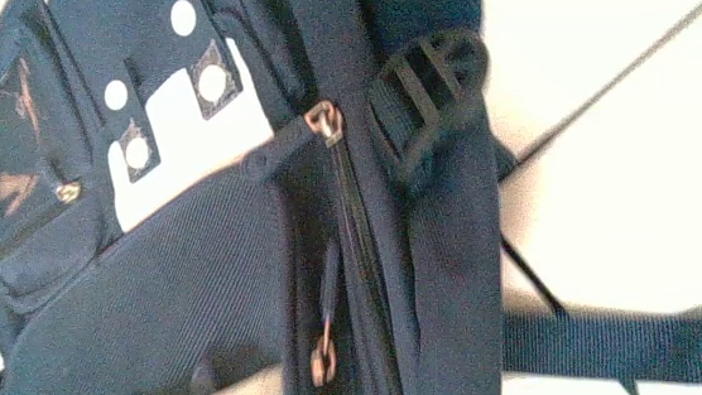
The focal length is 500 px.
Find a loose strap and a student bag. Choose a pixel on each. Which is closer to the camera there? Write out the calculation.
Loose strap: at (602, 343), depth ≈ 16.9 cm
Student bag: at (210, 322), depth ≈ 23.8 cm
Comparison: 16.9 < 23.8
Answer: loose strap
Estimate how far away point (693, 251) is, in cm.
15.6
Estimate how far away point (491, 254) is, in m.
0.155
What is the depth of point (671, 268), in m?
0.159
